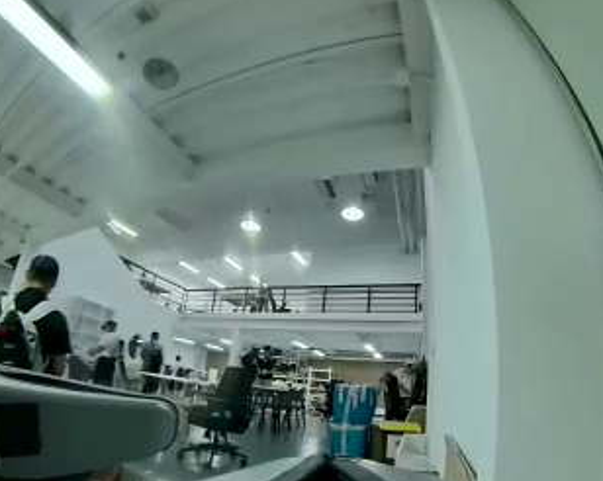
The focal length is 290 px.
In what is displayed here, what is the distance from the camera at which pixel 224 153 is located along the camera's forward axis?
254.4 centimetres

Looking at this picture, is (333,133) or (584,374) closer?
(584,374)

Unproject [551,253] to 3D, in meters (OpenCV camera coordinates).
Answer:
(0.358, 0.002, 0.340)

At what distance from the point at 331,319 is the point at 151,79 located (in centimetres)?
386.5

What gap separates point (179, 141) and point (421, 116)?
6.241 ft

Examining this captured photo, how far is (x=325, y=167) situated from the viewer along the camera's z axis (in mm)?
2214

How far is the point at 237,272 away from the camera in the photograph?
4890 millimetres

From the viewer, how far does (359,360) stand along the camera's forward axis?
179.40 inches

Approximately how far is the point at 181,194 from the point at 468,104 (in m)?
2.613

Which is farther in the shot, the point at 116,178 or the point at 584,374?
the point at 116,178

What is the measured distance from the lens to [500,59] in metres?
0.563

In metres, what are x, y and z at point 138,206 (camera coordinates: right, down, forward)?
(-1.639, -0.387, 2.842)

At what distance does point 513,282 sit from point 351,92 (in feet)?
6.203

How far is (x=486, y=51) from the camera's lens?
0.590m

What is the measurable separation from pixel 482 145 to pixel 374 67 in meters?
1.556

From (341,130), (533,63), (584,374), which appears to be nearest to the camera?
(584,374)

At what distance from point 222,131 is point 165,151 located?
1.671ft

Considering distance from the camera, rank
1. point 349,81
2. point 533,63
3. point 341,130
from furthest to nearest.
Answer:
point 341,130
point 349,81
point 533,63

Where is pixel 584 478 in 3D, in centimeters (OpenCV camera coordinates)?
(34.9, 27.6, 18.4)

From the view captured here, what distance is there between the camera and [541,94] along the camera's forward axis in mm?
476

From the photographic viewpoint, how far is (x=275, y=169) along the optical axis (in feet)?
7.548

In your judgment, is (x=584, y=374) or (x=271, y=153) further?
(x=271, y=153)

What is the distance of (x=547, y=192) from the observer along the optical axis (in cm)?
38.4
